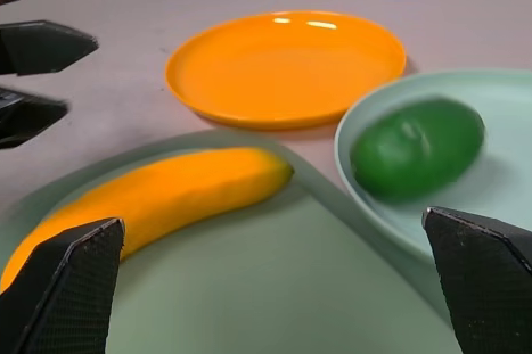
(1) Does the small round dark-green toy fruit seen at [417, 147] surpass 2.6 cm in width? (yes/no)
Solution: yes
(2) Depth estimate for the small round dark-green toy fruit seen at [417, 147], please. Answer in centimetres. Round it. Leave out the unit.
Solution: 23
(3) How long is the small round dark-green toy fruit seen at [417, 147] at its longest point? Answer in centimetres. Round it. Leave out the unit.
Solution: 7
